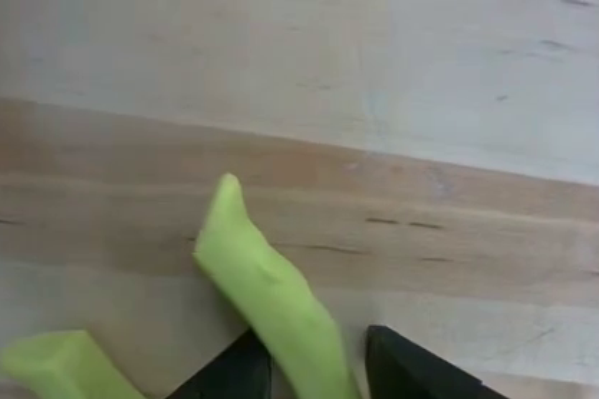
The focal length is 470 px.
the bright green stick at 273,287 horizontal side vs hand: Left.
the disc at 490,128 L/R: No disc in this image.
